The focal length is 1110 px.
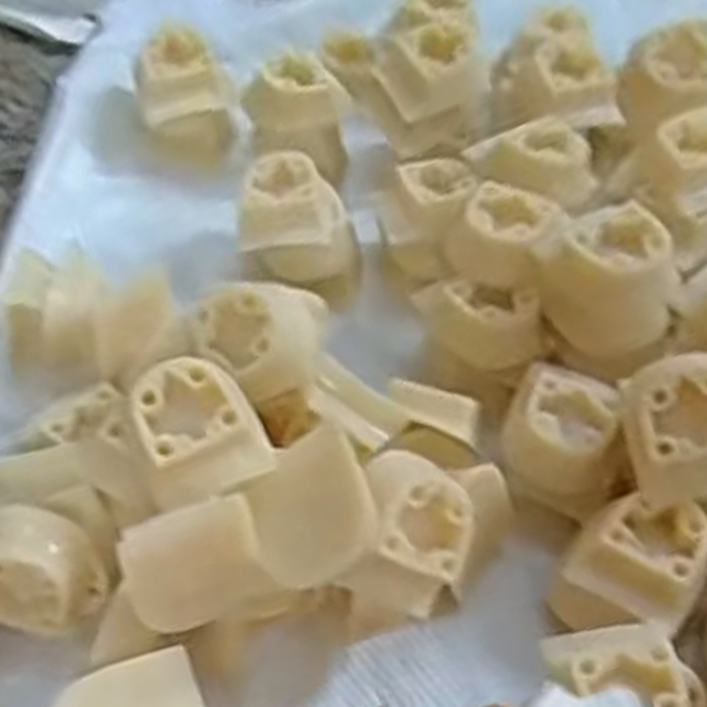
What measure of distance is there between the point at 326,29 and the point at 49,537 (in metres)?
0.346

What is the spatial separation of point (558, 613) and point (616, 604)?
22 millimetres

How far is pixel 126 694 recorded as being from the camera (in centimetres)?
31.1

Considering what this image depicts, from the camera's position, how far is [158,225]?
0.495 meters

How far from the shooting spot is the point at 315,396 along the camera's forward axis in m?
0.390

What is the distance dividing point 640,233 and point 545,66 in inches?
4.80

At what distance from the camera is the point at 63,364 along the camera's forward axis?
409 millimetres

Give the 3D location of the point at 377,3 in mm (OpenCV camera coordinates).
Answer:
(9, -175, 598)

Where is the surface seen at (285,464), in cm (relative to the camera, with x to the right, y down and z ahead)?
(-2.1, 3.3, 33.2)

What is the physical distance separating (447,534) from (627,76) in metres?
0.286

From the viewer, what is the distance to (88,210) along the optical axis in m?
0.483

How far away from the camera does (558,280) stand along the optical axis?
42.4 centimetres

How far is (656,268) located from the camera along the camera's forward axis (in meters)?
0.411

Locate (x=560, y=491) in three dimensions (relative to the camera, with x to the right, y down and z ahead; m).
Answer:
(0.072, 0.050, 0.403)

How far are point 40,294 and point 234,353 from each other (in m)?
0.089

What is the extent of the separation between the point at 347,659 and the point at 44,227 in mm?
224

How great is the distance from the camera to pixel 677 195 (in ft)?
1.554

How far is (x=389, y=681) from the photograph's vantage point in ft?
1.210
